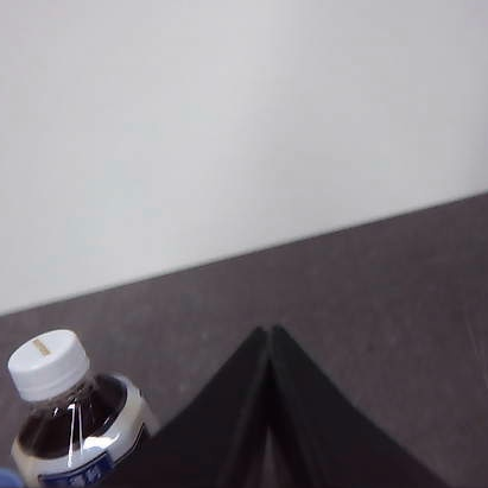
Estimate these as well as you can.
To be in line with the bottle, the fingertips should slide 0.081 m to the left.
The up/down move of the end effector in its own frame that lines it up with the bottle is 0.102 m down.
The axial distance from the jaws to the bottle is 0.089 m.
